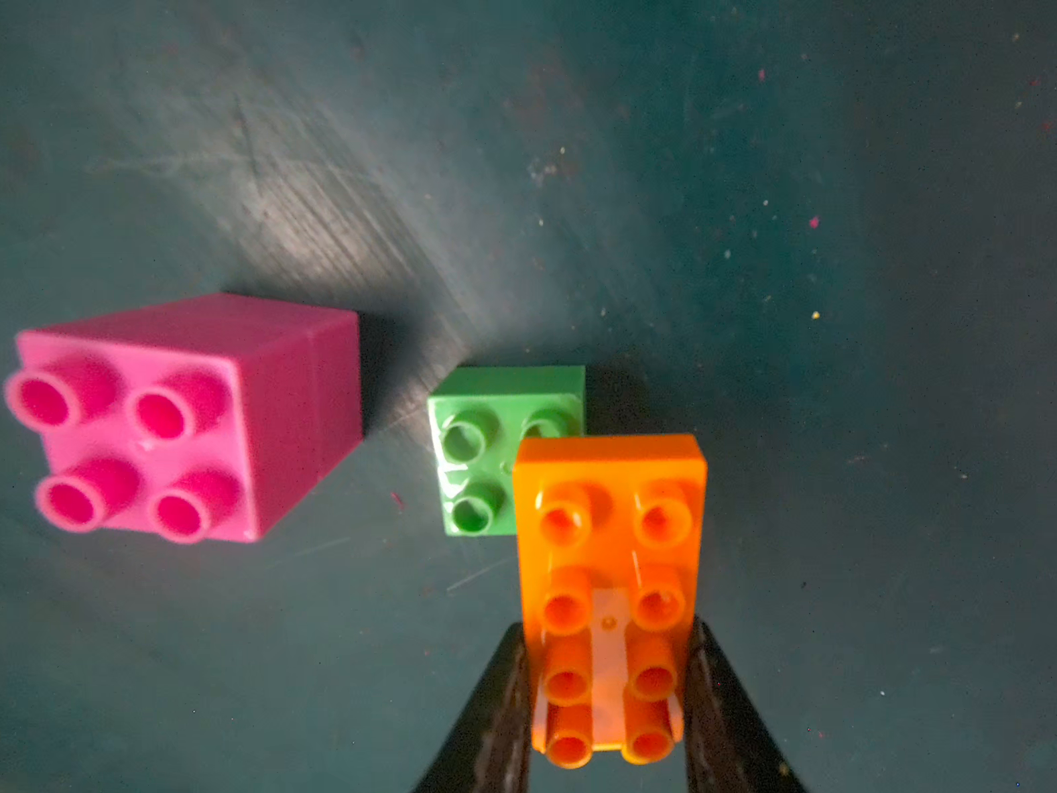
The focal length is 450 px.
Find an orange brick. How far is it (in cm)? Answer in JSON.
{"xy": [610, 495], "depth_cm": 7.6}
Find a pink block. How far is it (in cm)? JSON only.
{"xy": [190, 406], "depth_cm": 6.8}
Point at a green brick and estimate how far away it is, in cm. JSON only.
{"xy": [494, 409], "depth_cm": 9.4}
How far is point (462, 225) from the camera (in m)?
0.10
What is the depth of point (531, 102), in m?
0.10
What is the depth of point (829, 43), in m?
0.10
